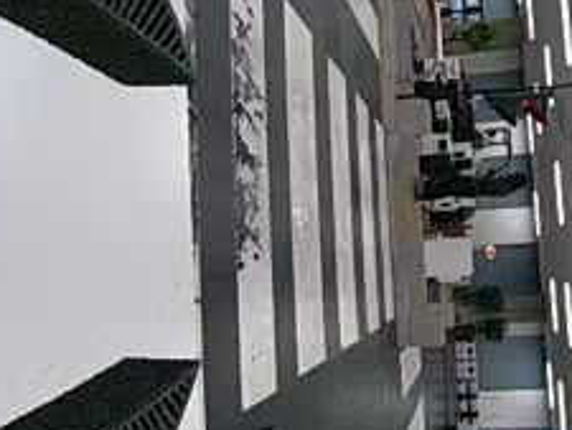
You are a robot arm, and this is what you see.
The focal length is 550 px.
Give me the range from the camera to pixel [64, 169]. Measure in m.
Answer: The camera is 0.489 metres from pixel [64, 169].
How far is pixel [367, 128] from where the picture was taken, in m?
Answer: Looks like 5.544 metres.
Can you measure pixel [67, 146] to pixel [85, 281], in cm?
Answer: 11.2 centimetres or so.
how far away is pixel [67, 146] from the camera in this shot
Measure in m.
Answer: The depth is 0.493 metres.
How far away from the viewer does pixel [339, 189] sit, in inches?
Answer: 170.0 inches.
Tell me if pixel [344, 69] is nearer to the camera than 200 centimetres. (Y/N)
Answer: N
